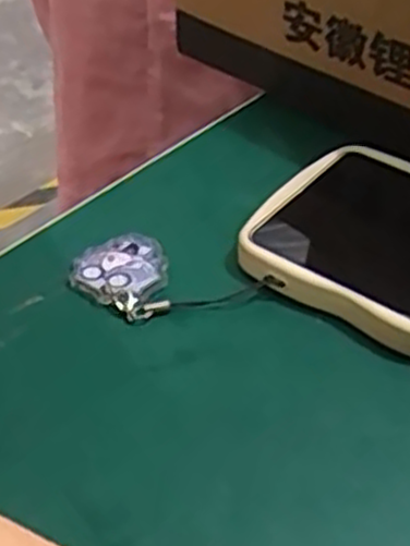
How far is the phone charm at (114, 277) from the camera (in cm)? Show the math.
Edge pixels: (68, 277), (167, 277)
Real size ≈ 3.3 cm
Size in pixels = 167 - 68 = 99 px
Focal length ≈ 830 px
Distance = focal length · real size / size in pixels = 830 · 3.3 / 99 = 27.7 cm
